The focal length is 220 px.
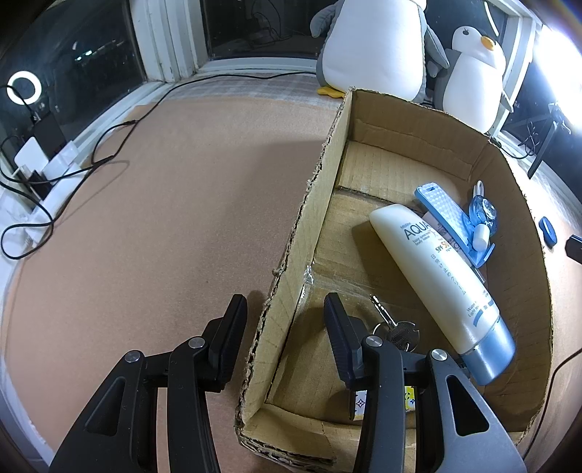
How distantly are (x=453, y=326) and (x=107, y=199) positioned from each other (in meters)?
0.317

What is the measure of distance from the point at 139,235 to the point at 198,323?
0.309ft

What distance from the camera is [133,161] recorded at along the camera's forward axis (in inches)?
8.41

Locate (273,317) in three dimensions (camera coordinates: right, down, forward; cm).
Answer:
(-0.5, 2.7, 7.6)

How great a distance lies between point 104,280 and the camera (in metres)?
0.138

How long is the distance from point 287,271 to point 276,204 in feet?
0.323

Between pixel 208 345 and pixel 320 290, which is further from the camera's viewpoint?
pixel 320 290

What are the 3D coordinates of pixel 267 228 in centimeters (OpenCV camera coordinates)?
(-1.4, -0.9, 16.1)

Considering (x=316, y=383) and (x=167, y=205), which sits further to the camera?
(x=167, y=205)

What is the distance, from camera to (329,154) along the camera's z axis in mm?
122

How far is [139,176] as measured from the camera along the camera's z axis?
0.198 m

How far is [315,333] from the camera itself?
0.119m

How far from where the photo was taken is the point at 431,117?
0.523 ft

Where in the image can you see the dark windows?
(254,25)

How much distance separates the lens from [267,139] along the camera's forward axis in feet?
0.714

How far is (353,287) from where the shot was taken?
5.26 inches

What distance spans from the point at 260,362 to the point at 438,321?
0.102m

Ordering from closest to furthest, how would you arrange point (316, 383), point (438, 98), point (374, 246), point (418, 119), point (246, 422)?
point (246, 422) → point (316, 383) → point (374, 246) → point (418, 119) → point (438, 98)
